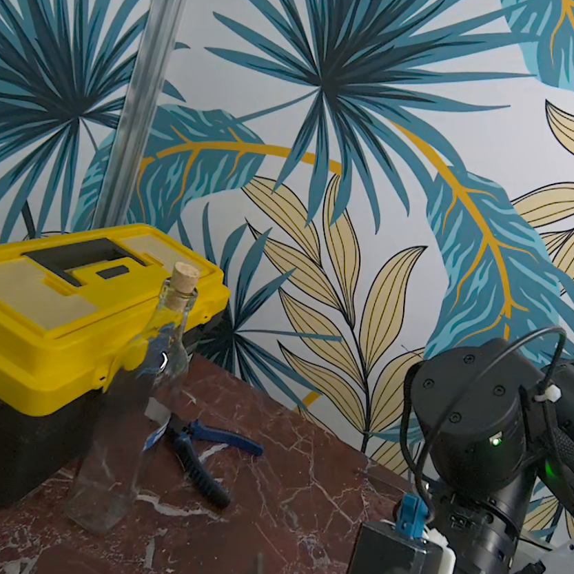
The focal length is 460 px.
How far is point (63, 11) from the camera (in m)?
0.56
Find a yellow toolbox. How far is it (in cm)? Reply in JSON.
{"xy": [5, 324], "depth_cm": 37.5}
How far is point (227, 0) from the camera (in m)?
0.68
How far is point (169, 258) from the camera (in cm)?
62.9
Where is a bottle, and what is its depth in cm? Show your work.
Location: (142, 393)
Endpoints: (108, 385), (170, 410)
Size in the image = √((170 - 108)² + (410 - 385)²) = 67 px
Real size ≈ 5.7 cm
Depth = focal length · real size / size in the image = 460 · 5.7 / 67 = 39.1 cm
